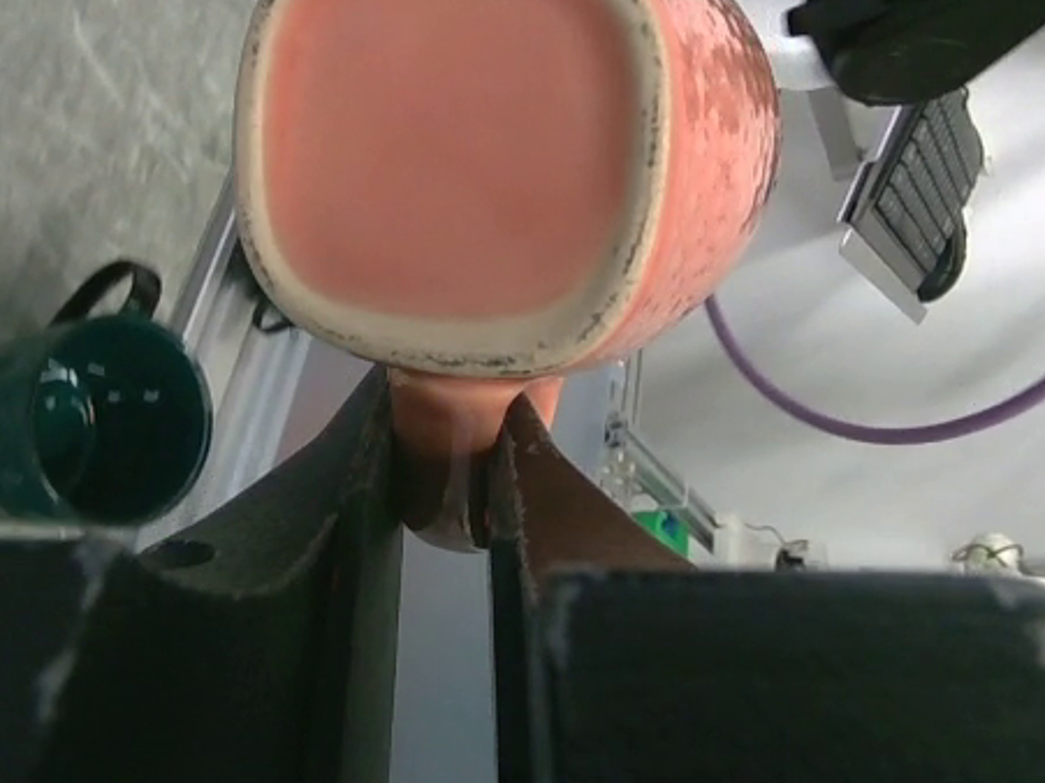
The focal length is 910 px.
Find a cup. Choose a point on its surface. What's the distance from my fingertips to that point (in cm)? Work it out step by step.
Where the fingertips would meet: pixel (454, 389), depth ~ 14.9 cm
Cup: pixel (72, 425), depth ~ 42.5 cm
Ahead = object depth - fingertip depth = 42.5 - 14.9 = 27.6 cm
Right of the fingertips ~ -19.1 cm
Down from the fingertips ~ 5.0 cm
Distance = sqrt(ahead**2 + right**2 + down**2) = sqrt(27.6**2 + (-19.1)**2 + 5.0**2) = 33.9 cm
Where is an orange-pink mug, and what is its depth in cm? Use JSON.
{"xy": [510, 130], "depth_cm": 8.2}
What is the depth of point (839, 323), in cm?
133.9
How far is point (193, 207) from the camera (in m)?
0.53
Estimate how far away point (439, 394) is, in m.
0.11
